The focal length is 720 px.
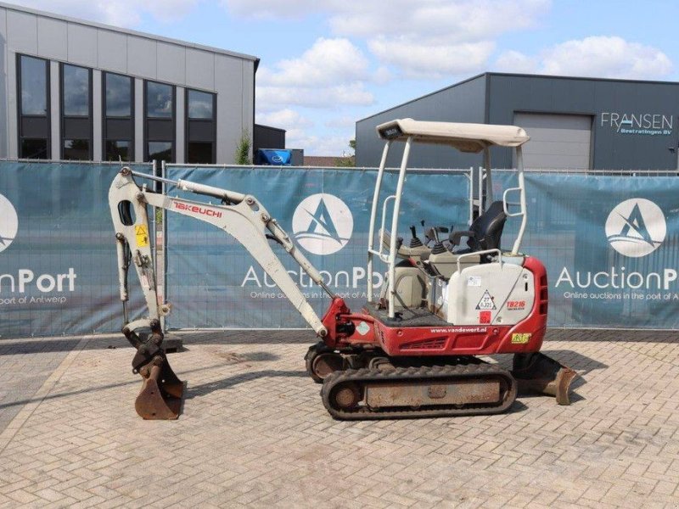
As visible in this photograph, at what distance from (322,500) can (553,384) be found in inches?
124

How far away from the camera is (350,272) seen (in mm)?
9453

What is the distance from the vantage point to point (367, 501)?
4.85 meters

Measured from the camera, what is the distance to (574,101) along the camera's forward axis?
3016 centimetres

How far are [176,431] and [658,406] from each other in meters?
4.61

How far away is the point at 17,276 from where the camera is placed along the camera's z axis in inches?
352

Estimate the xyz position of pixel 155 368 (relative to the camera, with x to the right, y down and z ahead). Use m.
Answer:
(-1.72, 1.07, 6.70)

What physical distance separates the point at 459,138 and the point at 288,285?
2232mm

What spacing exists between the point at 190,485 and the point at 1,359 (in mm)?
4644

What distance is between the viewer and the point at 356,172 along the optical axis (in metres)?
9.37

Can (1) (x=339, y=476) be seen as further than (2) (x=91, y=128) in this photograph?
No

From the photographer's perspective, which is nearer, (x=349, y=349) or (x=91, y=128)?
(x=349, y=349)

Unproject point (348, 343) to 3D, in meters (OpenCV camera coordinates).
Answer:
(0.09, 0.92, 7.36)

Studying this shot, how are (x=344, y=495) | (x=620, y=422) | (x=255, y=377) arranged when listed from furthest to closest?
1. (x=255, y=377)
2. (x=620, y=422)
3. (x=344, y=495)

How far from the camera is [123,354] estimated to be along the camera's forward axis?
8.88m

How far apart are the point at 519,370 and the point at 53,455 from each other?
4.53 meters

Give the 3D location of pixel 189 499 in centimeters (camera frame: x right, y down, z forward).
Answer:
(-102, 166, 485)

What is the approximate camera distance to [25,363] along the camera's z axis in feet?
27.5

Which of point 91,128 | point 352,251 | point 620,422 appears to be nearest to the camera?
point 620,422

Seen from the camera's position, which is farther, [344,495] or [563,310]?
[563,310]

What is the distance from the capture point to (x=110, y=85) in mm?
31562

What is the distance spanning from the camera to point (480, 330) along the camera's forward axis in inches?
264

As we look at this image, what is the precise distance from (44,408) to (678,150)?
101 feet
